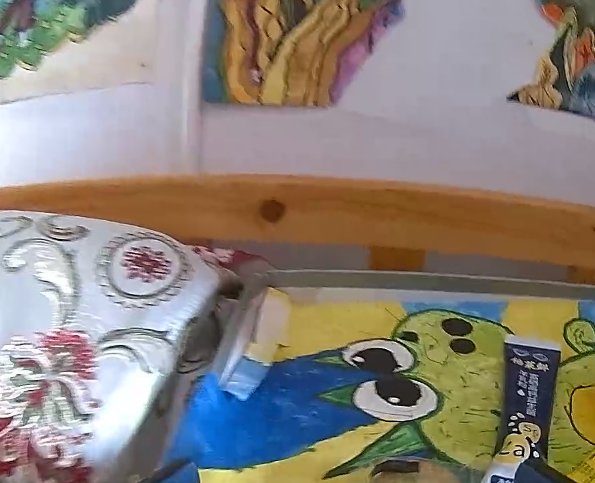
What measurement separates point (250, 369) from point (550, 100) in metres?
0.37

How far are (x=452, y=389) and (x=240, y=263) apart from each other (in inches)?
7.82

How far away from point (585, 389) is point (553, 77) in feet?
0.99

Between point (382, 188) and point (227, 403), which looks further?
point (382, 188)

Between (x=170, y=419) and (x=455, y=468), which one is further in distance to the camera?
(x=170, y=419)

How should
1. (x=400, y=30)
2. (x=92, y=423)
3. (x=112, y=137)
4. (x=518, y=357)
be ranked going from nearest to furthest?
1. (x=92, y=423)
2. (x=518, y=357)
3. (x=400, y=30)
4. (x=112, y=137)

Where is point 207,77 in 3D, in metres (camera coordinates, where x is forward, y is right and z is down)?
(0.453, -0.088, -0.160)

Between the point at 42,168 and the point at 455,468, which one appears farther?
the point at 42,168

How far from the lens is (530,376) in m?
0.30

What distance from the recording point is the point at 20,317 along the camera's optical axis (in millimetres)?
268

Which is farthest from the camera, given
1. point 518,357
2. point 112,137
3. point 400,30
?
point 112,137

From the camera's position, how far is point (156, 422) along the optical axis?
10.76 inches

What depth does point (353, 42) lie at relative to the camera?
0.44 meters

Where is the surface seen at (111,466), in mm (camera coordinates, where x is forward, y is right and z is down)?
(233, -104, 115)

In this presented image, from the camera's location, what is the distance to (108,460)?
233mm

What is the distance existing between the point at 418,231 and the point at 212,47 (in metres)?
0.26

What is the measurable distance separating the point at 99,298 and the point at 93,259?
33mm

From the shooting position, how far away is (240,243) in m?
0.42

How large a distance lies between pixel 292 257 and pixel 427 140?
0.17 meters

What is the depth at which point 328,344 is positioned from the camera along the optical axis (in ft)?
1.18

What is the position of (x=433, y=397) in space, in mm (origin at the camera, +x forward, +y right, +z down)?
(301, 89, 101)

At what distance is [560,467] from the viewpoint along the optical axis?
0.23 metres

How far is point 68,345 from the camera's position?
0.875ft
